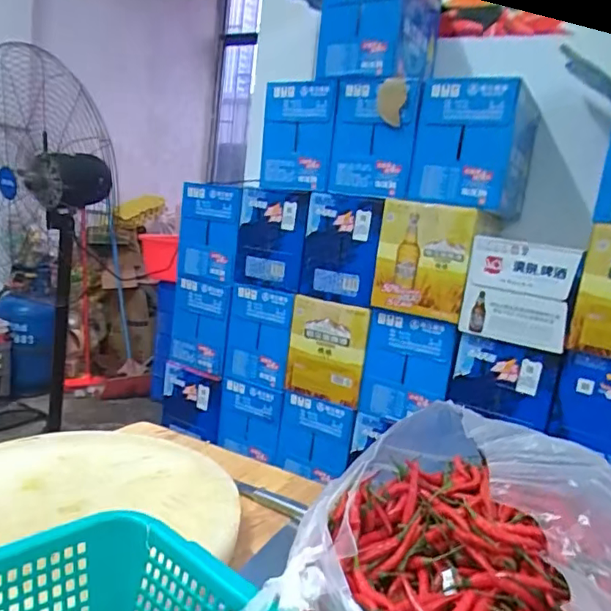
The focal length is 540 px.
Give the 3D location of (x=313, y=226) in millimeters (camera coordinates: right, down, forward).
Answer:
(23, -217, 1481)

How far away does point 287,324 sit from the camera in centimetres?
156.1

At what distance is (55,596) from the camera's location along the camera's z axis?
44.7 cm

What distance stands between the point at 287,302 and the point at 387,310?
0.308 meters

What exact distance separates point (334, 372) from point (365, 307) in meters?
0.200

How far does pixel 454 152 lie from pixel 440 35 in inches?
17.67

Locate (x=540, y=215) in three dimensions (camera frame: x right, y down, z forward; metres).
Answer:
(0.665, -0.254, 1.541)

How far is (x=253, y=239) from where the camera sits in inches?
62.82

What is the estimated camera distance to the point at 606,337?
3.765 feet

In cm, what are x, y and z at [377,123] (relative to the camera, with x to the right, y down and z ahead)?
(18.1, -45.7, 136.5)

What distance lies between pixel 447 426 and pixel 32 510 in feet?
1.583

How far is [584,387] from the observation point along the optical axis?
118.1 cm

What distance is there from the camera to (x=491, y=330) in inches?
49.38

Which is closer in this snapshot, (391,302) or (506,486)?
(506,486)

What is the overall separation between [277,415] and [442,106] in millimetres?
954

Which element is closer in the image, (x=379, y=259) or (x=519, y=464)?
(x=519, y=464)

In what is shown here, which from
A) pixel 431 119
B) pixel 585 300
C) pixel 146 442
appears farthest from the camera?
pixel 431 119

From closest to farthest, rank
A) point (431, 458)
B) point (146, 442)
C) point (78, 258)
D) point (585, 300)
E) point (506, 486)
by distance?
point (506, 486)
point (431, 458)
point (146, 442)
point (585, 300)
point (78, 258)

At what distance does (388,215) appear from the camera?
1.344 m

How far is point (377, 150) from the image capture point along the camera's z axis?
1409 millimetres

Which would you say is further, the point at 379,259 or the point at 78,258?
the point at 78,258

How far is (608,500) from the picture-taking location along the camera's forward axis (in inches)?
18.75

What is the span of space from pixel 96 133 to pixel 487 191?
0.930 m
